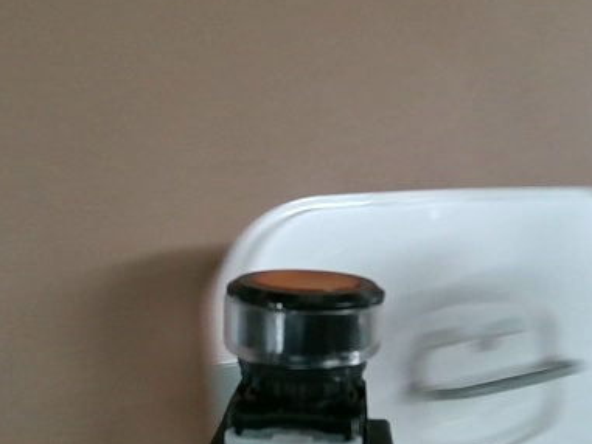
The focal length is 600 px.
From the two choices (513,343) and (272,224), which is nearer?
(272,224)

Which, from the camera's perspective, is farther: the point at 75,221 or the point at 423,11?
the point at 423,11

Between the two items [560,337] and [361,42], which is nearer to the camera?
[560,337]

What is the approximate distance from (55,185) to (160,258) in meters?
0.088

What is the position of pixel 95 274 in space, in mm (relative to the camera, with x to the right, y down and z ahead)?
(-142, 37, 438)

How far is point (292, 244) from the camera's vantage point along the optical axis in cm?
32.9

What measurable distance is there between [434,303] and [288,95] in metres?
0.231

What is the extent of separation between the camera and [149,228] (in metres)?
0.455

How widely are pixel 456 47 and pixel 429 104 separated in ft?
0.226

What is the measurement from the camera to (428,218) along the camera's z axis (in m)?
0.366

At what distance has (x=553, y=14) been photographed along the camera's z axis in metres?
0.632

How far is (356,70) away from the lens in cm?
53.3

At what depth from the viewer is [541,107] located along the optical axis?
61.4 centimetres

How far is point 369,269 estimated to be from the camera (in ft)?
1.134

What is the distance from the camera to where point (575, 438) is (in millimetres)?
395

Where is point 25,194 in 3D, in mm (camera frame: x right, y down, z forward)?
(-184, -18, 426)

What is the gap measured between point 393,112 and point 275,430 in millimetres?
455

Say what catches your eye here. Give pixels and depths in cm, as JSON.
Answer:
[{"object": "switch", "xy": [299, 336], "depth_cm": 12.0}, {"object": "white box", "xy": [567, 272], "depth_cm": 40.5}]
